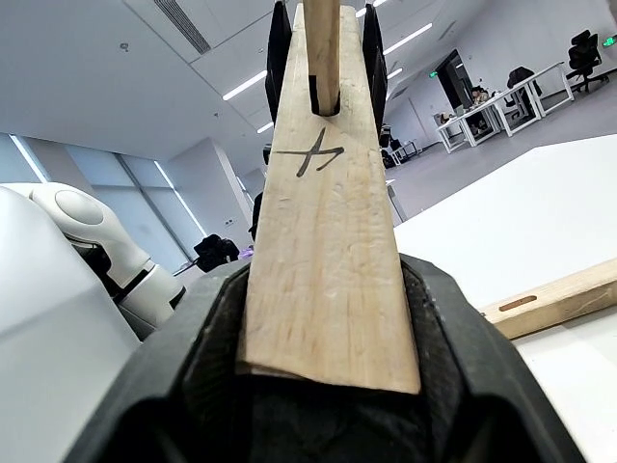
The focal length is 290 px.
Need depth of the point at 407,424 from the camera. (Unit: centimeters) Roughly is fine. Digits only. 6
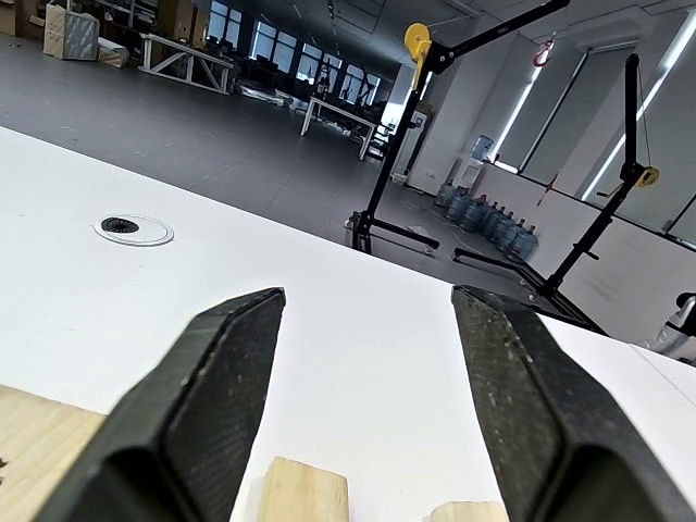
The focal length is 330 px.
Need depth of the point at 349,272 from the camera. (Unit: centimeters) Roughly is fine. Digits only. 40
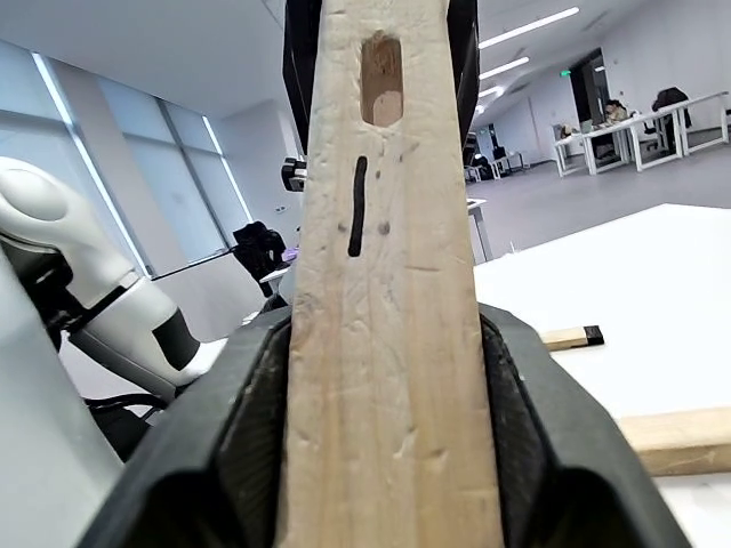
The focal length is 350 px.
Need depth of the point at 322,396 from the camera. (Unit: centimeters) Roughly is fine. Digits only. 7
